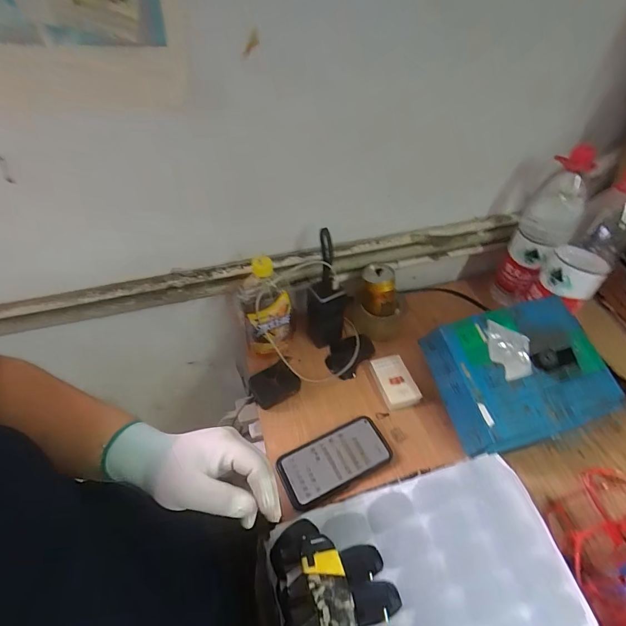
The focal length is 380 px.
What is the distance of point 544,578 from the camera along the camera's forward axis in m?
0.384

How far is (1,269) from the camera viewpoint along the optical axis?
1.806ft

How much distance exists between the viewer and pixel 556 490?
546 millimetres

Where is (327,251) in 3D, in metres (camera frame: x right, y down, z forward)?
(0.025, -0.108, 0.654)

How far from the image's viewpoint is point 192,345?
783mm

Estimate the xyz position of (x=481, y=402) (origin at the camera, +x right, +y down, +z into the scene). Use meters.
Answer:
(0.232, 0.124, 0.518)

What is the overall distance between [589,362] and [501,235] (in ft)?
1.005

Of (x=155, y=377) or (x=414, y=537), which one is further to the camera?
(x=155, y=377)

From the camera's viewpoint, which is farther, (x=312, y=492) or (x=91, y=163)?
(x=312, y=492)

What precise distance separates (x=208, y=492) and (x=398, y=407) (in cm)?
37.3

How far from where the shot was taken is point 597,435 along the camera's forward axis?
1.984ft

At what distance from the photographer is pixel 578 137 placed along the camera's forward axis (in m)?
0.692

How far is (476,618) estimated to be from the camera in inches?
14.53

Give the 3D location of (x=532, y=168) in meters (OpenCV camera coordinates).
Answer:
(0.426, -0.281, 0.728)

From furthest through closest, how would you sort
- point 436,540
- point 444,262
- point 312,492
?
point 444,262, point 312,492, point 436,540

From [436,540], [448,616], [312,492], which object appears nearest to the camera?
[448,616]

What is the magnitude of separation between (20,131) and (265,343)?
42.4cm

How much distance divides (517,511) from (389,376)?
26.8cm

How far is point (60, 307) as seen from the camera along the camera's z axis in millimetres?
587

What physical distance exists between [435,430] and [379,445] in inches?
3.86

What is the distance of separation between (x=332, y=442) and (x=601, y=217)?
0.547m

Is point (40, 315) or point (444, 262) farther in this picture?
point (444, 262)

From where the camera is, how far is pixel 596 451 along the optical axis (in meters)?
0.589
